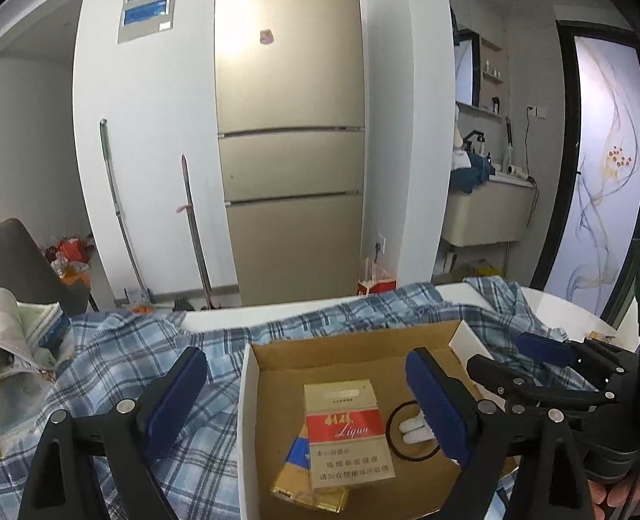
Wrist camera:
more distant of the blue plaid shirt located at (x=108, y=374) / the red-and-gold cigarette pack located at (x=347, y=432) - The blue plaid shirt
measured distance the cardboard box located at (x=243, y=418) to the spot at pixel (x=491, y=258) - 242.2 cm
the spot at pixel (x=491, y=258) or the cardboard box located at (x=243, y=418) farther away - The spot at pixel (x=491, y=258)
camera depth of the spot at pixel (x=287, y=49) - 71.4 cm
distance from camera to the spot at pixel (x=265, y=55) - 71.0 cm
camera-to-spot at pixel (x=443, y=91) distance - 96.5 cm
